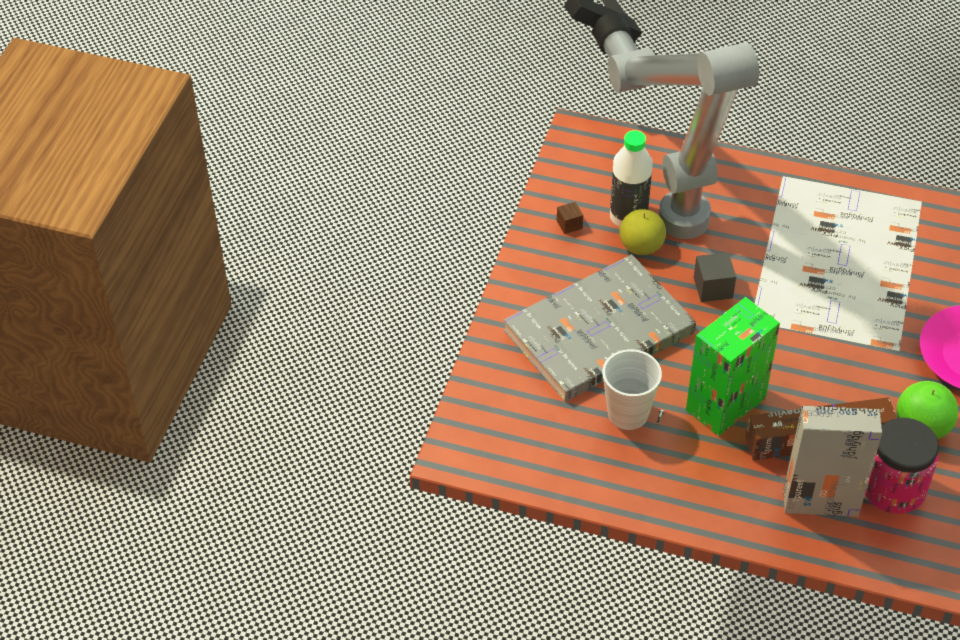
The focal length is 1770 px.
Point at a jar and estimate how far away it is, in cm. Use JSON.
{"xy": [903, 466], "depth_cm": 223.4}
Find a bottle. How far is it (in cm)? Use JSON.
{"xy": [630, 178], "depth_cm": 255.6}
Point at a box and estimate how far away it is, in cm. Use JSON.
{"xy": [732, 366], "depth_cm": 228.2}
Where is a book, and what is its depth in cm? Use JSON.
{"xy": [597, 325], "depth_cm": 249.0}
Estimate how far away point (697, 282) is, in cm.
255.3
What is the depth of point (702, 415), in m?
2.396
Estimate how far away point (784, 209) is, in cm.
266.1
